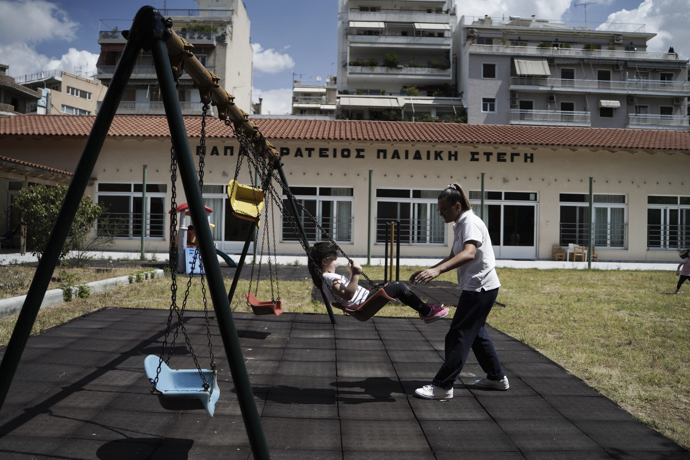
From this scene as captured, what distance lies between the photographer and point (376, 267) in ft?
45.5

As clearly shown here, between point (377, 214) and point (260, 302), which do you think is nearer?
point (260, 302)

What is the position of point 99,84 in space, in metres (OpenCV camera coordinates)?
(-29.86, -17.72, 58.69)

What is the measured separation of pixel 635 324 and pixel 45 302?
7.96m

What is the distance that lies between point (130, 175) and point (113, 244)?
2.59 metres

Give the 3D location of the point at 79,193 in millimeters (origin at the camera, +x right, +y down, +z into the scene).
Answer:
(-1423, -196, 2580)

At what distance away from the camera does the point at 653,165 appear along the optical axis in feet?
60.4

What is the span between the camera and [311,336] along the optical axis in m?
5.55

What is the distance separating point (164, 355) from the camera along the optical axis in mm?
4550

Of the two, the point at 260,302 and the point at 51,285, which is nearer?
the point at 260,302

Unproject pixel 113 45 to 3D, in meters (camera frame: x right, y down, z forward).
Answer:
(-19.53, -15.60, 40.67)

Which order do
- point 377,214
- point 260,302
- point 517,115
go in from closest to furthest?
point 260,302 < point 377,214 < point 517,115

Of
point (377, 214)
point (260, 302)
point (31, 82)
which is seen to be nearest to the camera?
point (260, 302)

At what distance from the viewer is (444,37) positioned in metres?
44.8

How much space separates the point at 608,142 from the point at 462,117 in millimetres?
22410

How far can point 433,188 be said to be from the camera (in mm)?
18066

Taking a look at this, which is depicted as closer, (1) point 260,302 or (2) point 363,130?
(1) point 260,302

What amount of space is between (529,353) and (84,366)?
4.21 m

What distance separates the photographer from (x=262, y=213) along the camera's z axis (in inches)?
656

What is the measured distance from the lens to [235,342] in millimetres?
2320

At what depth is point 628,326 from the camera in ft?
20.8

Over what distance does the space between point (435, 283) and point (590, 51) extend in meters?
36.1

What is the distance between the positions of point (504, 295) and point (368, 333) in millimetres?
4258
